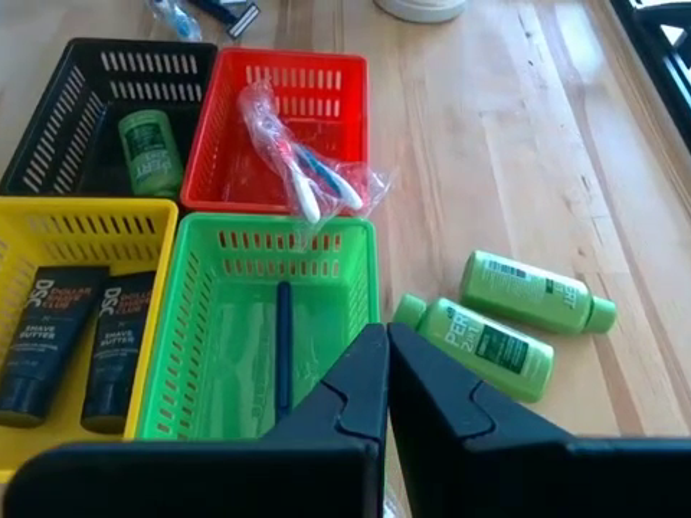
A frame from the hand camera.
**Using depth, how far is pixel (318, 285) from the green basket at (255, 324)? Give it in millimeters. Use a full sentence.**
Between pixel (318, 285) and the green basket at (255, 324), the distance is 49 mm.

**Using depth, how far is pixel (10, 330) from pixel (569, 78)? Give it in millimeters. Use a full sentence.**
Between pixel (10, 330) and pixel (569, 78), the distance is 506 mm.

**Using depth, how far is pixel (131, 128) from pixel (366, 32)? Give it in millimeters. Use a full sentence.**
Between pixel (131, 128) and pixel (366, 32), the distance is 257 mm.

